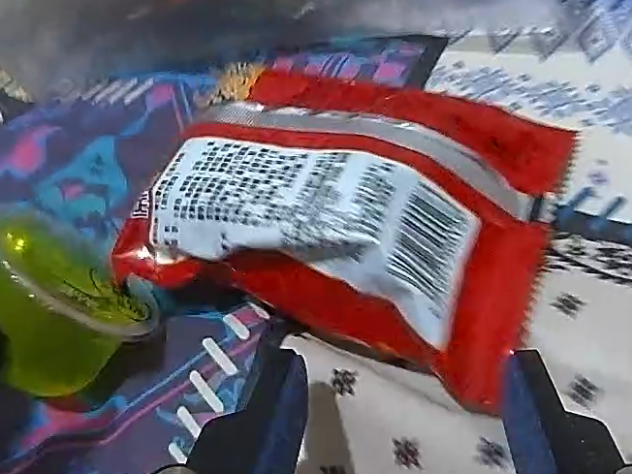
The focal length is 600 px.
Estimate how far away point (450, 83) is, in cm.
20.3
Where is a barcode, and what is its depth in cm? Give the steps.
Pixel: (429, 235)
Edge pixels: (397, 236), (458, 256)
Size in the image = √((458 − 397)² + (256 − 236)²) = 64 px
True size ≈ 1.5 cm
Distance from the camera = focal length × true size ÷ size in the image = 600 × 1.5 ÷ 64 = 14.1 cm
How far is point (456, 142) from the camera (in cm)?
15.8
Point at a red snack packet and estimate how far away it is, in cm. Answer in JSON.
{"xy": [381, 217], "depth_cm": 13.4}
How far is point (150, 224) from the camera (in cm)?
14.8
